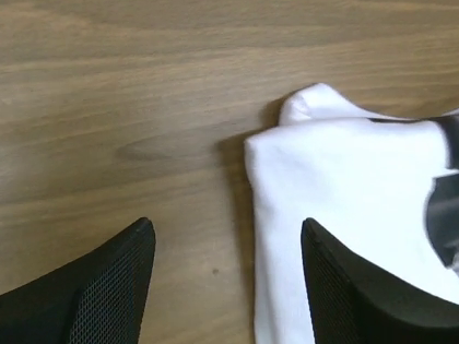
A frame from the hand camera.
**The white t-shirt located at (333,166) sideways from the fingers: how far?
[1] right: 0.052 m
[2] left: 0.052 m**
1

**How far away along the pointing direction is the white t-shirt from the gripper fingertips?
[1] 0.061 m
[2] 0.237 m
[3] 0.121 m**
1

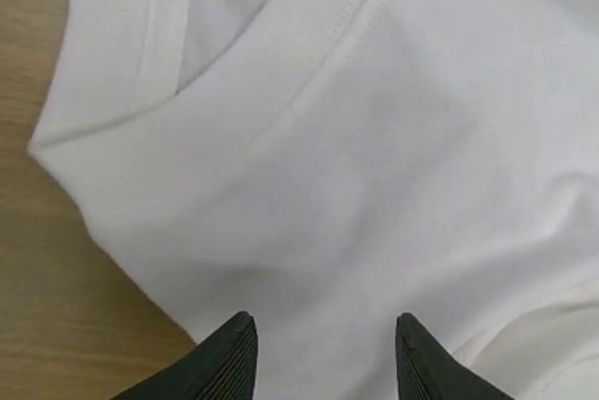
**The white t-shirt located at (507,106) sideways from the fingers: how far?
[1] left: 0.055 m
[2] right: 0.055 m**
2

**How far away along the pointing direction is the white t-shirt located at (507,106) from the gripper fingertips?
[1] 0.103 m
[2] 0.072 m**
2

